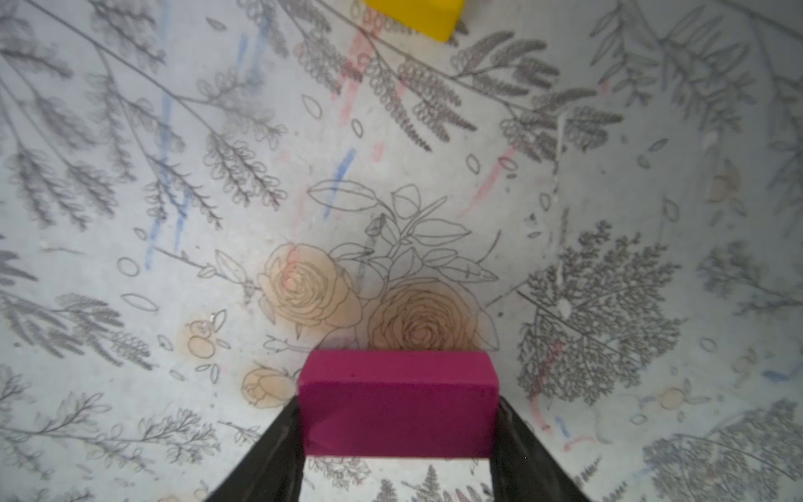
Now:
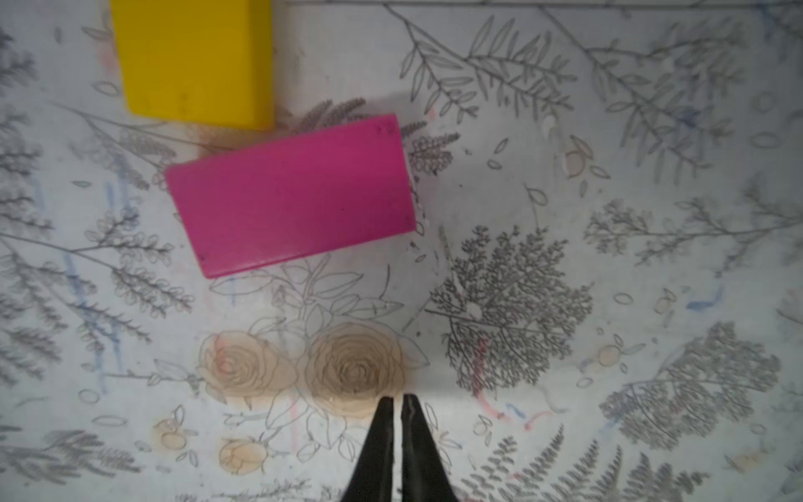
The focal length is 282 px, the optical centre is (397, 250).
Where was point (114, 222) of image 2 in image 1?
[235, 82]
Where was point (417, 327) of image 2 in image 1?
[502, 306]
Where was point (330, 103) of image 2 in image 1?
[511, 36]
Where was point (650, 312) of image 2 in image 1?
[727, 367]
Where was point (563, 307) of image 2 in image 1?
[650, 334]
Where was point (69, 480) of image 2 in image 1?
[68, 354]
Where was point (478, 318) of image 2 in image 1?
[565, 317]
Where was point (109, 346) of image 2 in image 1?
[173, 218]
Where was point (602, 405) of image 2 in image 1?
[646, 449]
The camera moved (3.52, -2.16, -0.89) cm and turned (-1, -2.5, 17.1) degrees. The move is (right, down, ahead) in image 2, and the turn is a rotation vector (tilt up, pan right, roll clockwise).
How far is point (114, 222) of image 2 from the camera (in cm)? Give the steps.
In image 1: (235, 82)
Lens distortion: small, but non-square pixels can throw off triangulation
Estimated depth: about 8.6 cm
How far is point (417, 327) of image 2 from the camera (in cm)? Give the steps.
In image 1: (502, 306)
Lens distortion: small
With the camera's turn undone = (502, 306) rotated by (1, 2.5, -17.1) degrees = (527, 266)
Disparity in x = 527 - 417 = 110 px
Pixels from centre = 527 - 397 = 130 px
Depth = (focal length * move right - pixels from centre * move ahead) / disparity = (282 * 3.52 - 130 * (-0.89)) / 110 = (992.64 - (-115.7)) / 110 = 1108.34 / 110 = 10.1 cm
